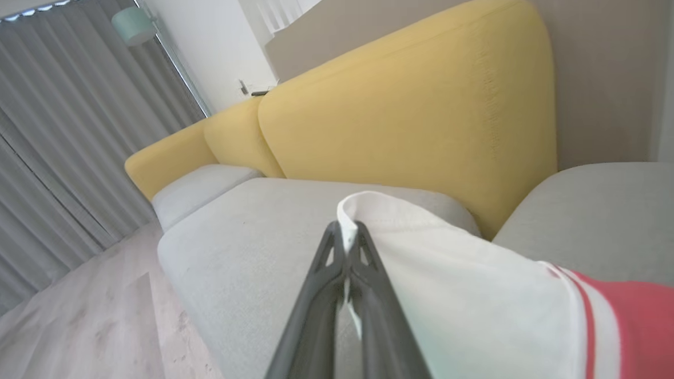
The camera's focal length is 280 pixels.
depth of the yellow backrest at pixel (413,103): 0.620 metres
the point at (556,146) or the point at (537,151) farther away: The point at (556,146)
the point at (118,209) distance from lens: 2.725 metres
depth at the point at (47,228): 2.415 metres
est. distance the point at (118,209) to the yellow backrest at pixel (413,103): 3.142 metres
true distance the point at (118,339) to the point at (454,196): 1.561 metres
